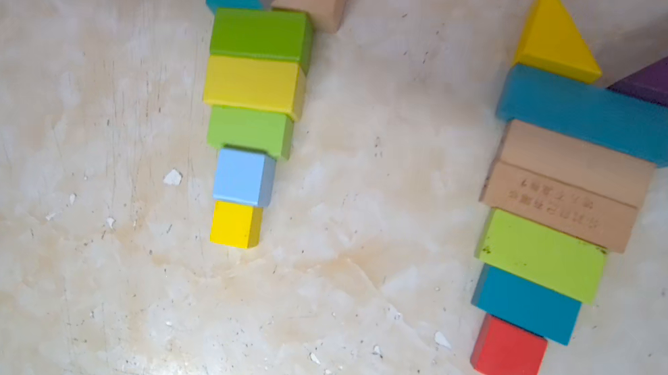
**If the photo is revealed on screen with an upward wipe, which of the blue block near (608, 119) or the red cube near (510, 349) shows up first?**
the red cube

**If you swept your gaze across the photo from one side edge to the other, which edge, right or left, should you start from to reach the light green block near (559, 262) as late as possible?**
left

